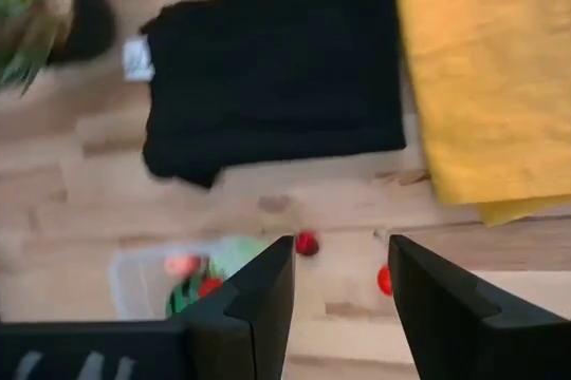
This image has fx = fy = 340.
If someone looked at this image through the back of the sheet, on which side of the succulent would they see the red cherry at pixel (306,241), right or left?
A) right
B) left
B
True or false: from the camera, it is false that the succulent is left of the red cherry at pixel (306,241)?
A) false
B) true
A
